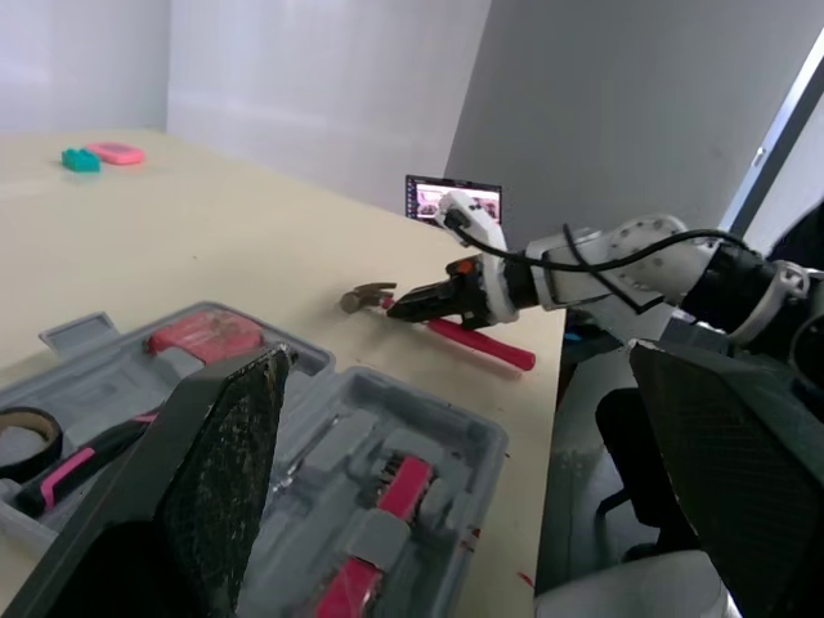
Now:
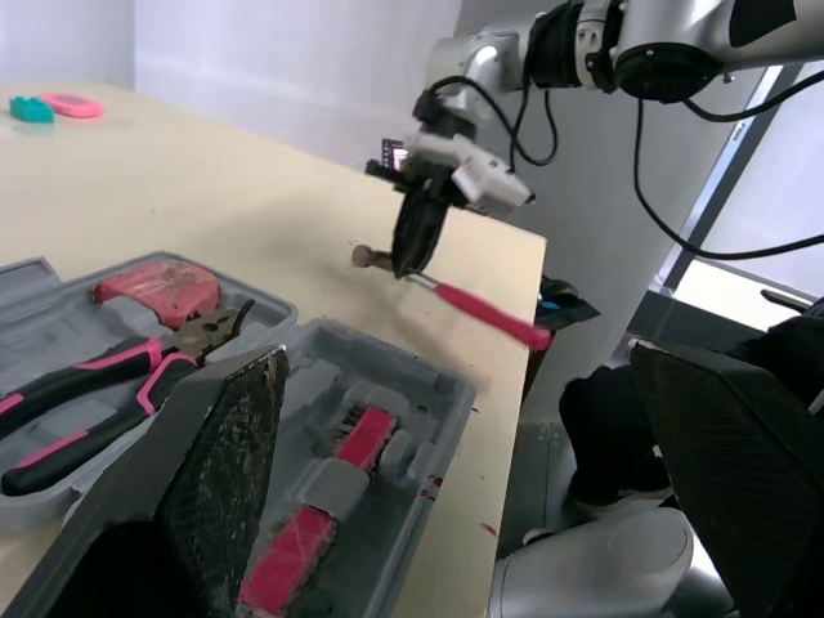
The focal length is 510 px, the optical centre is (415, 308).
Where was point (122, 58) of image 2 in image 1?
[161, 104]
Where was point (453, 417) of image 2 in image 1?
[488, 466]
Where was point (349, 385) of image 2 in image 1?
[387, 434]
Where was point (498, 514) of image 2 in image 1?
[533, 563]
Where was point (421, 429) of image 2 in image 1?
[457, 477]
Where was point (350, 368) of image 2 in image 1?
[387, 417]
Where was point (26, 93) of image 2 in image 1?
[76, 144]
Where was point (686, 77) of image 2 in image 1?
moved
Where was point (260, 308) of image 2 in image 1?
[301, 357]
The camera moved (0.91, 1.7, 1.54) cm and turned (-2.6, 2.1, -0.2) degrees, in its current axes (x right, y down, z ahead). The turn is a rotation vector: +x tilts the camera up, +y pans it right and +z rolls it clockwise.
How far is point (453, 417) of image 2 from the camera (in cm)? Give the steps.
Match in image 1: (488, 466)
Lens distortion: small
With the camera's turn undone = (488, 466) rotated by (2.6, -2.1, 0.2) degrees = (468, 441)
Shift in y = 441 − 417 = 24 px
Pixels from centre = 441 − 308 = 133 px
Depth = (focal length × move down − pixels from centre × move ahead) / shift = (510 × 1.7 − 133 × 1.54) / 24 = (867 − 204.82) / 24 = 662.18 / 24 = 27.6 cm
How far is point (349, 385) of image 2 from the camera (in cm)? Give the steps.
Match in image 1: (387, 434)
Lens distortion: small
With the camera's turn undone = (387, 434) rotated by (2.6, -2.1, 0.2) degrees = (368, 410)
Shift in y = 410 − 385 = 25 px
Pixels from centre = 410 − 308 = 102 px
Depth = (focal length × move down − pixels from centre × move ahead) / shift = (510 × 1.7 − 102 × 1.54) / 25 = (867 − 157.08) / 25 = 709.92 / 25 = 28.4 cm
